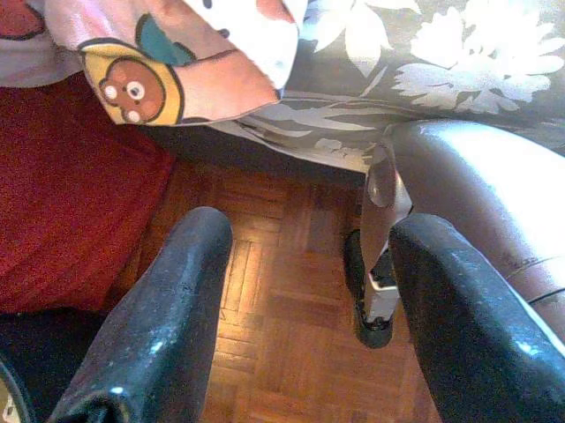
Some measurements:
**Not the pixel distance, the real one: how far is the spot at (386, 160) from the spot at (115, 54) (centimetres)? Answer in JSON.**
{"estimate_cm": 22.6}

**Compute the depth of the spot at (472, 282) in camera coordinates. [centimetres] Answer in JSON.**
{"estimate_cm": 6.5}

**What is the depth value of the spot at (180, 56) (centimetres)? Answer in JSON.**
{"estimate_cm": 24.2}

**Is the spot at (229, 329) in front of the spot at (432, 308), as seen from the camera? Answer in JSON.**
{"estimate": false}

**Please report the distance between the lens and the spot at (115, 54). [centimetres] Answer in JSON.**
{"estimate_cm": 25.0}

